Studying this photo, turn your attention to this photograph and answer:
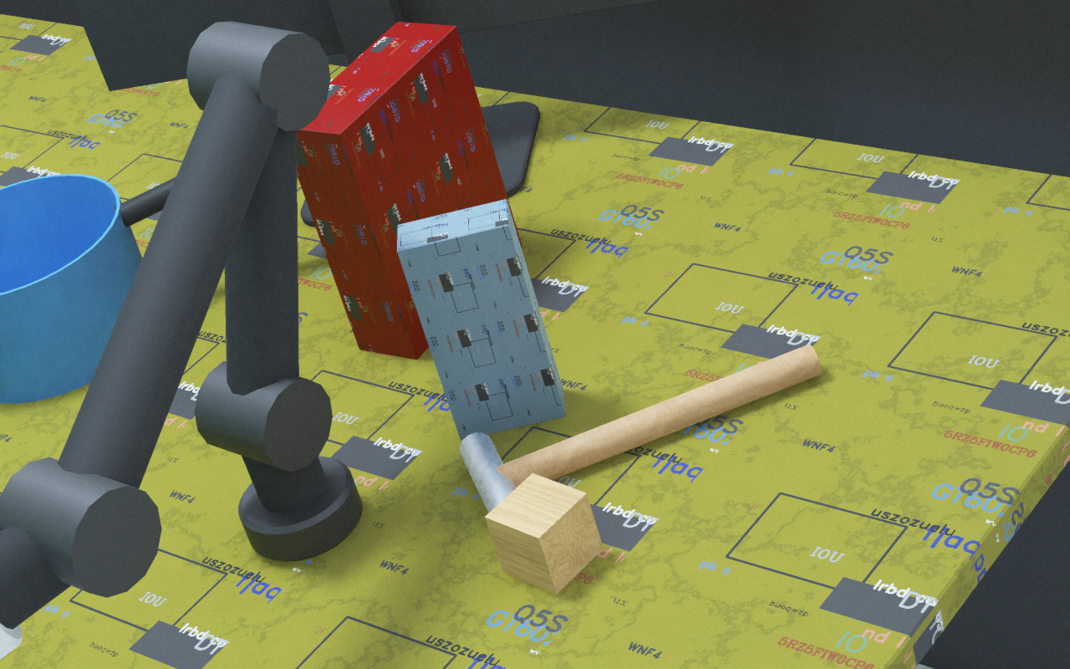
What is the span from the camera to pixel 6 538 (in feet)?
4.542

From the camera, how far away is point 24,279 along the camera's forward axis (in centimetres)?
214.6

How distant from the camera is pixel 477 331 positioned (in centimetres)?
173.9

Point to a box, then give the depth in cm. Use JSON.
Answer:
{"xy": [481, 319], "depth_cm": 173.3}

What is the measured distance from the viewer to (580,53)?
228.4cm

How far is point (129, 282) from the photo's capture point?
2.014m

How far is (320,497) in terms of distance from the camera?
1.722 m

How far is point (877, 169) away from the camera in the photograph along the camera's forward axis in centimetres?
197.2

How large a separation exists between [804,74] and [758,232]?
245mm

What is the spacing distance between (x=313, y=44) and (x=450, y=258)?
7.86 inches

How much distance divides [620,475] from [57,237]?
69.5cm

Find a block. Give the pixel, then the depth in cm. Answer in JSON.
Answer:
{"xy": [544, 533], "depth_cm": 159.2}

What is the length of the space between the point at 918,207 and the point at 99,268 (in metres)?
0.709

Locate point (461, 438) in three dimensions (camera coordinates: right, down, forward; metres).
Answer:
(-0.059, 0.083, 1.796)

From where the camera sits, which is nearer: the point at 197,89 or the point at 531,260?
the point at 197,89

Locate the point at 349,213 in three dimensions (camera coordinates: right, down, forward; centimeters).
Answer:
(-15.0, -9.8, 183.5)

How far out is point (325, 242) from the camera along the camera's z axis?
6.152 feet

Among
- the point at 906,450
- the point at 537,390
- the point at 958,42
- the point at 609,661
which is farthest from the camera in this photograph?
the point at 958,42

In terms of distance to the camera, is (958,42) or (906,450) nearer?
(906,450)
